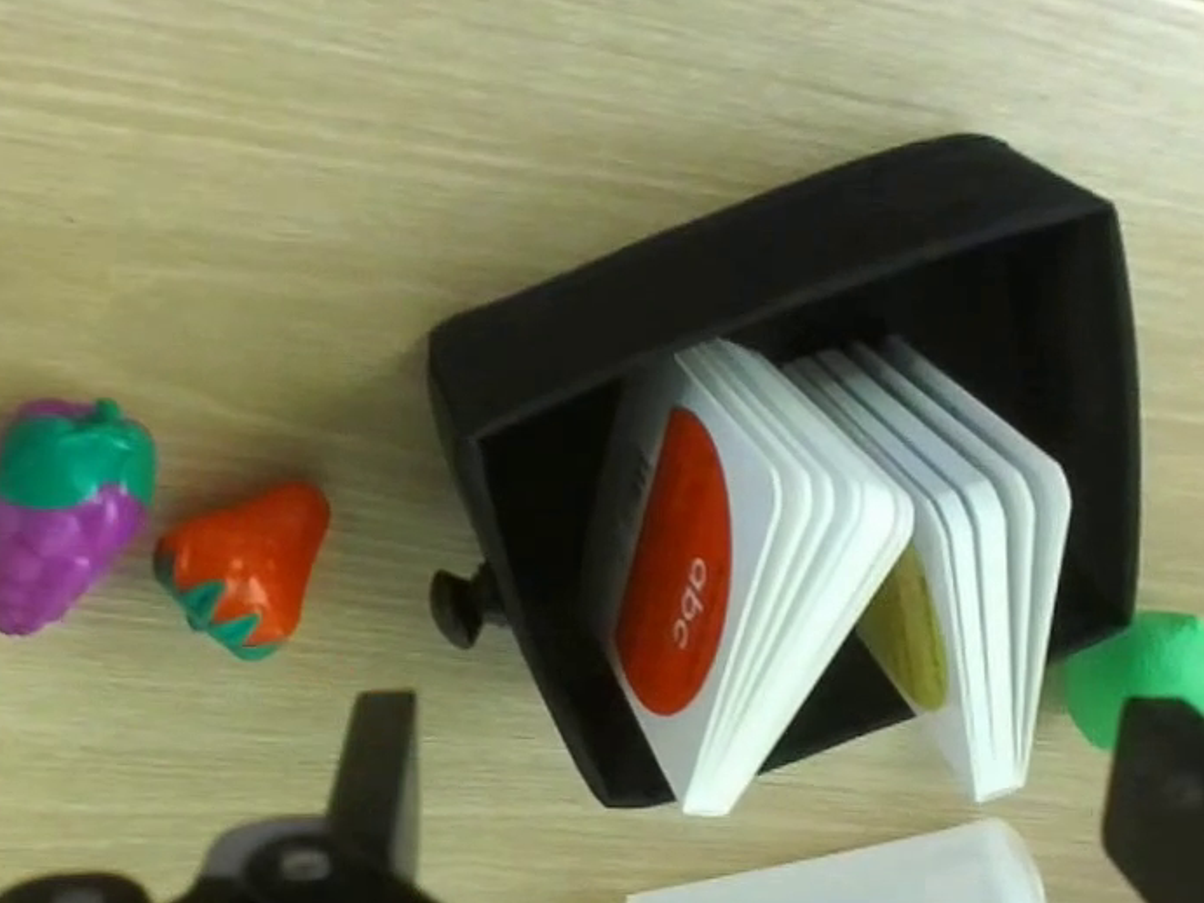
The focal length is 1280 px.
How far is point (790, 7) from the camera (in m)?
0.33
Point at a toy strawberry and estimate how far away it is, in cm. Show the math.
Position in the image: (248, 560)
Edges: (228, 503), (282, 643)
Size in pixels = √((282 - 228)² + (643 - 503)²) = 150 px
True size ≈ 4.1 cm
Distance = focal length · true size / size in pixels = 1280 · 4.1 / 150 = 35.0 cm
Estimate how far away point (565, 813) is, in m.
0.47
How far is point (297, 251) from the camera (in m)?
0.34
